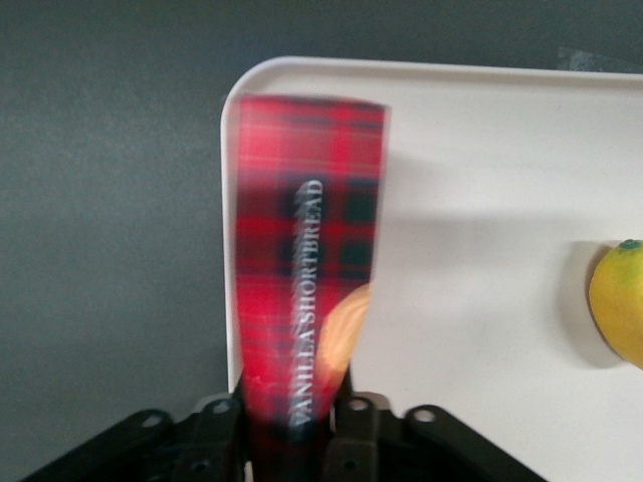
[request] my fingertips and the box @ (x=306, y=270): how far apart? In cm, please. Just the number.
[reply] 7.2
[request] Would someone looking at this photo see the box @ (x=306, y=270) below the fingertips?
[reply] no
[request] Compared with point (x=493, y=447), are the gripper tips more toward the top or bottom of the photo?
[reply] top
